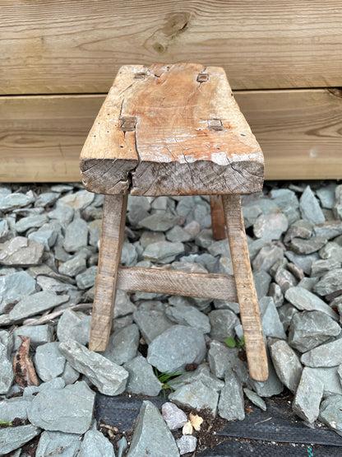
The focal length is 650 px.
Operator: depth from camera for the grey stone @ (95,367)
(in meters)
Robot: 0.715
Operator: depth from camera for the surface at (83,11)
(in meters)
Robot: 0.920
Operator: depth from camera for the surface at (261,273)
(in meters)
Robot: 0.869
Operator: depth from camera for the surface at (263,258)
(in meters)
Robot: 0.895
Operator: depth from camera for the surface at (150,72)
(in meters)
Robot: 0.803
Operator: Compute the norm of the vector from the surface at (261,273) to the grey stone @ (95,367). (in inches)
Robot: 10.7
